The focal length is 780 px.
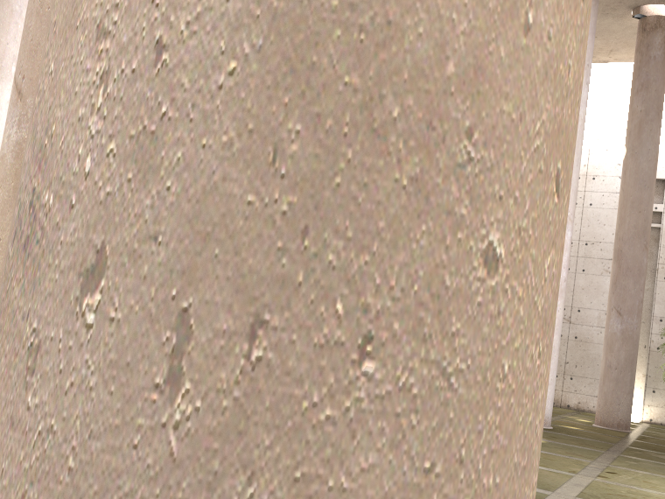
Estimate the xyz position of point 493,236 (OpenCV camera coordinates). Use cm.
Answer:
(18, -1, 88)

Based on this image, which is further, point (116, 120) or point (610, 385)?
point (610, 385)

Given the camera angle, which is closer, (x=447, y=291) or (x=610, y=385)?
(x=447, y=291)

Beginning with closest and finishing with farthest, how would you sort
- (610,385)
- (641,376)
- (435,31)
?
1. (435,31)
2. (610,385)
3. (641,376)

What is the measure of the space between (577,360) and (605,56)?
363 inches

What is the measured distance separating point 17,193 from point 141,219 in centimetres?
29

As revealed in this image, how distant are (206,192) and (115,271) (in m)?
0.13

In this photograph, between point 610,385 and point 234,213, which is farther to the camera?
point 610,385

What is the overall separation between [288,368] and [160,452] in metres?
0.15

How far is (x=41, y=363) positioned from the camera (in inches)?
33.5

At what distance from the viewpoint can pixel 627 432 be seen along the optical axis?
18745mm

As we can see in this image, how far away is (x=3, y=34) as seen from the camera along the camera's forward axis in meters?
12.0

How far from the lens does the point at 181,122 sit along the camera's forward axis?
82 centimetres

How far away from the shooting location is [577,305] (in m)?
24.6

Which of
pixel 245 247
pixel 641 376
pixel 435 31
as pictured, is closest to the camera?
pixel 245 247

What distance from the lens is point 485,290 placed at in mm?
872

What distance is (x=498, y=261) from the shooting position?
0.88 m

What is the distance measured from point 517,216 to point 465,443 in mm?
265

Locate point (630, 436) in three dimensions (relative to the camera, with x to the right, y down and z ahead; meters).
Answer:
(6.63, 4.16, 17.61)

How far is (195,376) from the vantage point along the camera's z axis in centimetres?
78

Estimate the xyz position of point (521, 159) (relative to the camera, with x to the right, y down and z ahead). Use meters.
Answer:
(0.22, -0.10, 0.91)

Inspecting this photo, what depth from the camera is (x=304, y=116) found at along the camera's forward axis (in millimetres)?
805

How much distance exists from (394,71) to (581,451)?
43.9 feet
